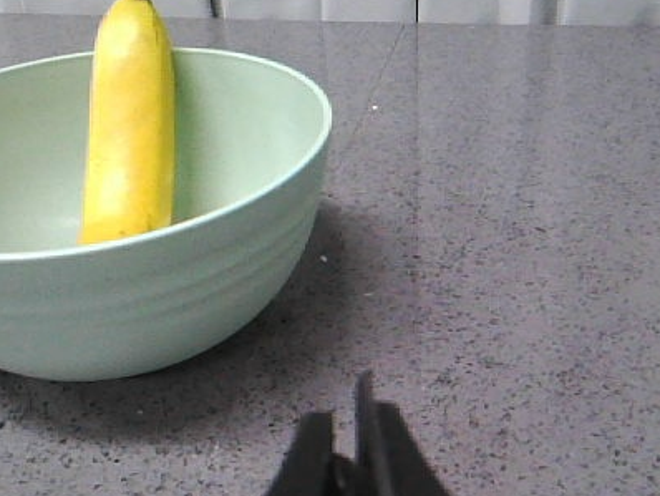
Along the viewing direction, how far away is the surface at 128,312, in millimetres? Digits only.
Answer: 279
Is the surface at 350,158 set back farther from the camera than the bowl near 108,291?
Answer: Yes
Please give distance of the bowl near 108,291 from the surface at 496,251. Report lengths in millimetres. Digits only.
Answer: 220
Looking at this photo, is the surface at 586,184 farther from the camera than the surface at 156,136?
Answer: Yes
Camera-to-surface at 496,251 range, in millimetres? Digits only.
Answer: 421
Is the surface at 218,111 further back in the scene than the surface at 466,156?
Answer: No
